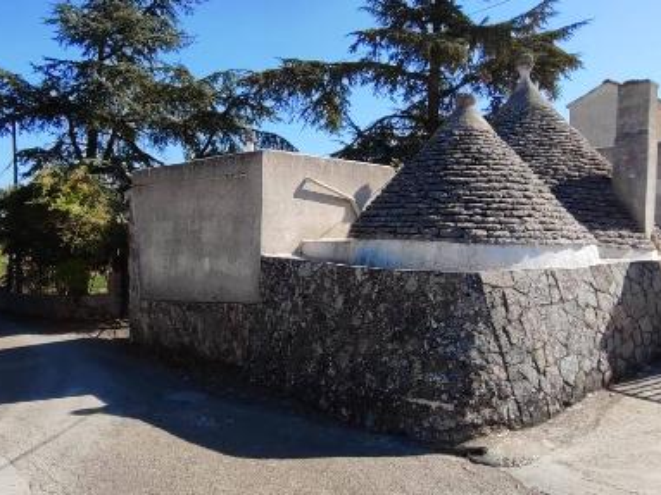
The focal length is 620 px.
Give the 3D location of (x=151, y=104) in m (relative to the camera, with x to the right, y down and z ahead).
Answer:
(-5.95, -4.74, 20.08)

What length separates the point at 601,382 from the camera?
8.67 meters

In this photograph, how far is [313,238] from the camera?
37.4ft

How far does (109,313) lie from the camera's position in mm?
18695

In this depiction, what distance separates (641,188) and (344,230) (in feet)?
17.1

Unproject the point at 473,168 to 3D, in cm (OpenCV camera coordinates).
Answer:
(214, -119, 942)

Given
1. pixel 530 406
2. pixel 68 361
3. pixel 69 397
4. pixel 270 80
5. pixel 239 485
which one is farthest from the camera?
pixel 270 80

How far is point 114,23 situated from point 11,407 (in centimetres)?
1459

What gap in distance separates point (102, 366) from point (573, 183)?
9.46 m

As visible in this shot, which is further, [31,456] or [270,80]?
[270,80]

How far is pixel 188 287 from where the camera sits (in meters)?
12.4

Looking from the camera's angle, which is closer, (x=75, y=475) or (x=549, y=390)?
(x=75, y=475)

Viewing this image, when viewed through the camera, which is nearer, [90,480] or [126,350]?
[90,480]

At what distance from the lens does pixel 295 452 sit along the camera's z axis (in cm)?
704

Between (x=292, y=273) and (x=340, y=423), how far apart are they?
2.61 metres

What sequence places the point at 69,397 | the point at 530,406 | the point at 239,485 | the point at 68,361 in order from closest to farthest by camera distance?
the point at 239,485
the point at 530,406
the point at 69,397
the point at 68,361

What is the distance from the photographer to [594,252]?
9.29 metres

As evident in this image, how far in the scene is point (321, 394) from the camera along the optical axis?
8.51 metres

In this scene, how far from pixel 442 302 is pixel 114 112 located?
50.4 ft

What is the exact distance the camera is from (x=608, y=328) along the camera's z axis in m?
8.91

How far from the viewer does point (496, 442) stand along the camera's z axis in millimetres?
7038

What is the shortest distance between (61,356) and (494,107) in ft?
49.7

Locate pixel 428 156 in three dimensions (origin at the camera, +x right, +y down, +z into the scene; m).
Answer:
(1.58, -1.48, 10.09)
